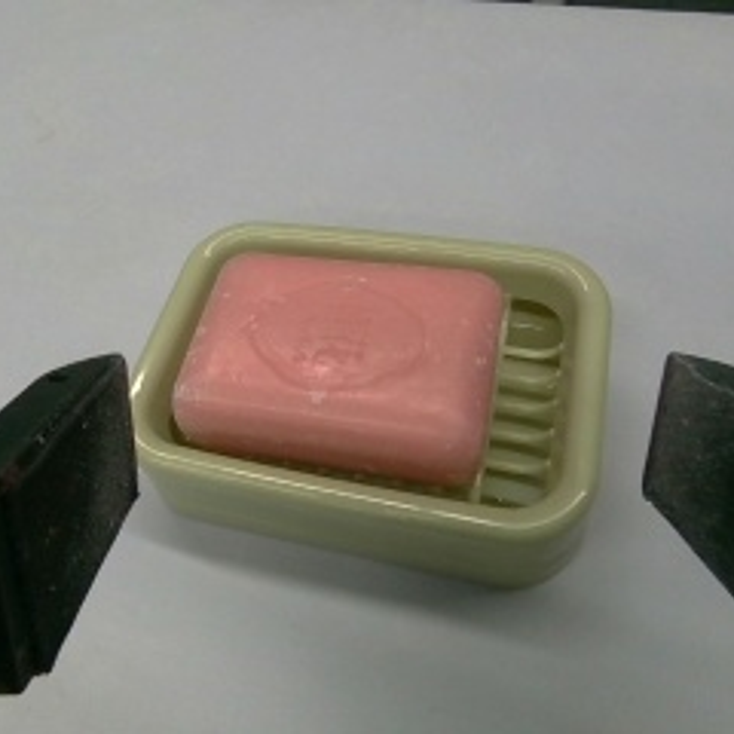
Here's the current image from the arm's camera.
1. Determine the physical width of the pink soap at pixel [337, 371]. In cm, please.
7
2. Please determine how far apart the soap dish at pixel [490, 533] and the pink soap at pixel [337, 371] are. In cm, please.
5
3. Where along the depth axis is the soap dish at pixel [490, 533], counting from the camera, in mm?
145
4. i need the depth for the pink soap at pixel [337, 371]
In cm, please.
16
